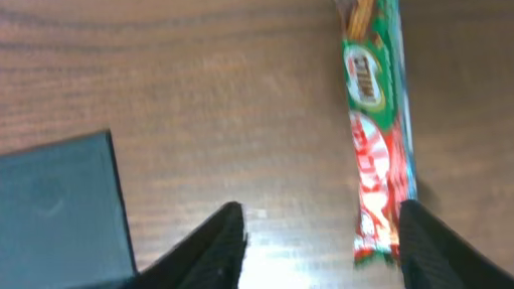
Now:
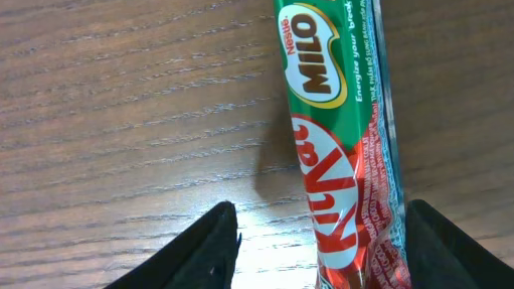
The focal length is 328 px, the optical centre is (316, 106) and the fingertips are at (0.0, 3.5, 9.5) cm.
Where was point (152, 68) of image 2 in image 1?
[253, 84]
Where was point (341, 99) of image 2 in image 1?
[381, 106]
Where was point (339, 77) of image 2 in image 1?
[381, 93]
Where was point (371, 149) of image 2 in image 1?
[397, 136]
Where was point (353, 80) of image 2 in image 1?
[389, 95]
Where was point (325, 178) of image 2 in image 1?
[370, 151]
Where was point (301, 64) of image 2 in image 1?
[358, 83]
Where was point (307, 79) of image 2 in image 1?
[361, 92]
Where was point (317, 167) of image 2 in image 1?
[365, 145]
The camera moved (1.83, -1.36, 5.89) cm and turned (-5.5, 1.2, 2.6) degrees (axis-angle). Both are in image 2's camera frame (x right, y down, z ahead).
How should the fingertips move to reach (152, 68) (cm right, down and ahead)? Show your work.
Match in image 1: (253, 84)
Lens distortion: small
Corrected for the turn = (253, 84) rotated by (5.5, -1.2, -2.6) degrees = (243, 55)
Shift in x = 243 − 152 = 91 px
Pixels from centre = 243 − 316 = -73 px
Depth = (focal length × move right − pixels from centre × move ahead) / shift = (328 × 1.83 − (-73) × 5.89) / 91 = (600.24 − (-429.97)) / 91 = 1030.21 / 91 = 11.3 cm
Right of the camera = (x − centre x) × depth / focal length = (152 − 316) × 11.3 / 328 = -5.7 cm
Down from the camera = (y − centre y) × depth / focal length = (68 − 106) × 11.3 / 328 = -1.3 cm
Offset = (right, down, depth) − fingertips = (-5.7, -1.3, 11.3) − (0.0, 3.5, 9.5) = (-5.7, -4.8, 1.8) cm
Would closing now pinch that exact spot? no
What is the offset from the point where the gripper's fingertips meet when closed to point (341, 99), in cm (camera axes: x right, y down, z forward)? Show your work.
Match in image 1: (381, 106)
Lens distortion: small
Corrected for the turn = (381, 106) rotated by (5.5, -1.2, -2.6) degrees = (373, 72)
Shift in x = 373 − 341 = 32 px
Pixels from centre = 373 − 316 = 57 px
Depth = (focal length × move right − pixels from centre × move ahead) / shift = (328 × 1.83 − 57 × 5.89) / 32 = (600.24 − 335.73) / 32 = 264.51 / 32 = 8.3 cm
Right of the camera = (x − centre x) × depth / focal length = (341 − 316) × 8.3 / 328 = 0.6 cm
Down from the camera = (y − centre y) × depth / focal length = (99 − 106) × 8.3 / 328 = -0.2 cm
Offset = (right, down, depth) − fingertips = (0.6, -0.2, 8.3) − (0.0, 3.5, 9.5) = (0.6, -3.7, -1.2) cm
Would closing now pinch that exact spot? no
